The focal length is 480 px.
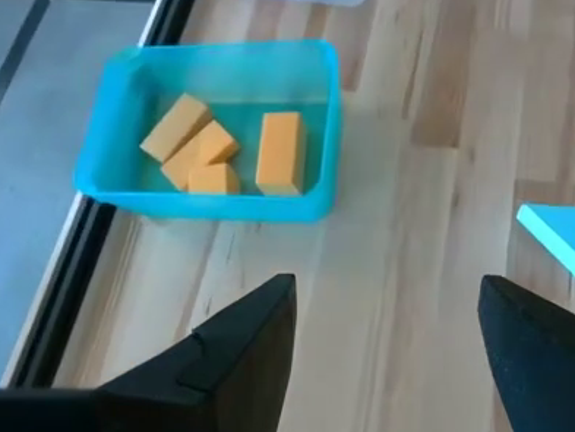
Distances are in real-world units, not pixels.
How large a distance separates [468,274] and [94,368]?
0.947ft

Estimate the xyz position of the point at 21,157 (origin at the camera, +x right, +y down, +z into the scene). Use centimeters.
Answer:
(-85.9, -19.1, 167.1)

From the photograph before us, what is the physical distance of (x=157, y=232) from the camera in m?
0.41

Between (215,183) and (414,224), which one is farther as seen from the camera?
(215,183)

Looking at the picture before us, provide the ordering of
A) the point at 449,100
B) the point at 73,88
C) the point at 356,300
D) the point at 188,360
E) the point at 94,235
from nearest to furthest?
1. the point at 188,360
2. the point at 356,300
3. the point at 449,100
4. the point at 94,235
5. the point at 73,88

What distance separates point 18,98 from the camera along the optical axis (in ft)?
5.81

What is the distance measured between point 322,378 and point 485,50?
29.2 cm

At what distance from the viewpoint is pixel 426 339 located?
0.32m

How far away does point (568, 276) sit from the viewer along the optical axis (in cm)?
30.1

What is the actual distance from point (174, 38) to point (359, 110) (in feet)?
0.66

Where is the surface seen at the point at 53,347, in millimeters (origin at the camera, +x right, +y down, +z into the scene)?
(-176, 101, 387)

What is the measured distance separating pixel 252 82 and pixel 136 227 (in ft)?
0.51

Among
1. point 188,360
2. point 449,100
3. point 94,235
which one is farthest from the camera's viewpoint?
point 94,235

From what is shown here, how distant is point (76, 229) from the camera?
1.352 feet

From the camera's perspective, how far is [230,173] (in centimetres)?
37.9

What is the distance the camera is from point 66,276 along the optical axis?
15.72 inches

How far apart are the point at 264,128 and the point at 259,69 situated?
0.05 metres

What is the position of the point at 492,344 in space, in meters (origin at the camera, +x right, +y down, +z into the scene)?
(0.043, 0.027, 0.095)

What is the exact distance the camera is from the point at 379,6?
1.381ft

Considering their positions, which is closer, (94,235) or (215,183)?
(215,183)

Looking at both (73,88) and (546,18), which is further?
(73,88)

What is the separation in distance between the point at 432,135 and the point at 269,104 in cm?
14.2

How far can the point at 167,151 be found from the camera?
0.41 meters
